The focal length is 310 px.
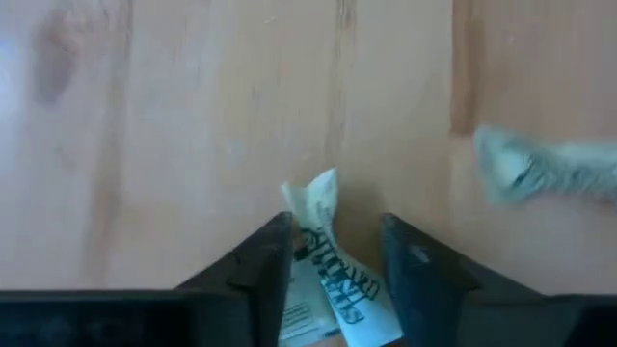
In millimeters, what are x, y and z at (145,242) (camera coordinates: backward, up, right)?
(-96, -20, -51)

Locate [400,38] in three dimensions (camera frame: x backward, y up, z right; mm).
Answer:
(-98, 44, 28)

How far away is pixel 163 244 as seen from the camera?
9.6cm

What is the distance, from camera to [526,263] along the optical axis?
9.1cm

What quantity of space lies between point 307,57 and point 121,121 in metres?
0.06

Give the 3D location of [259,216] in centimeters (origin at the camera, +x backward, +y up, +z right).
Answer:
(-9.5, -1.2, -1.5)

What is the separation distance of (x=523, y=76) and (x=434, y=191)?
46 mm

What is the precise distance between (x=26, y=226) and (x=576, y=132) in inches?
6.81

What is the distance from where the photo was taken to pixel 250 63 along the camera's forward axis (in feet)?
0.33

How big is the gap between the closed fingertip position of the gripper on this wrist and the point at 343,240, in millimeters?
16

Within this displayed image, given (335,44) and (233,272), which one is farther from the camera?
(335,44)

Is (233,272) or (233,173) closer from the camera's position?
(233,272)

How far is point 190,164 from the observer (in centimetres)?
9.7

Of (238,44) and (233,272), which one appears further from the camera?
(238,44)

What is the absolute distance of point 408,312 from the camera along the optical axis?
8.3 cm

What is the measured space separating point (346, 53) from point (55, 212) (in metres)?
0.10

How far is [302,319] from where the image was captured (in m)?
0.09

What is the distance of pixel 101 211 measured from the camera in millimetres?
97

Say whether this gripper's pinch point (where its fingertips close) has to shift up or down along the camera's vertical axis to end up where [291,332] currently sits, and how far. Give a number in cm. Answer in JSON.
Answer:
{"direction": "down", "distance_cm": 2.6}

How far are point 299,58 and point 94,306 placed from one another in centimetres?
8.5

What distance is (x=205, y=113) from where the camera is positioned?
0.10 metres

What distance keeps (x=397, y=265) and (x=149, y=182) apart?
7.8 centimetres

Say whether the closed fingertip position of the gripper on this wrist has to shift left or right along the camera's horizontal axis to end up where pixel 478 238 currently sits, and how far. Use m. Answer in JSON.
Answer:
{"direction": "right", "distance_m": 0.040}

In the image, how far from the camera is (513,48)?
0.315ft

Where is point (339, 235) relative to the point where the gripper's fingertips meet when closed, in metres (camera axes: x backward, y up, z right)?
(0.016, 0.001, -0.001)
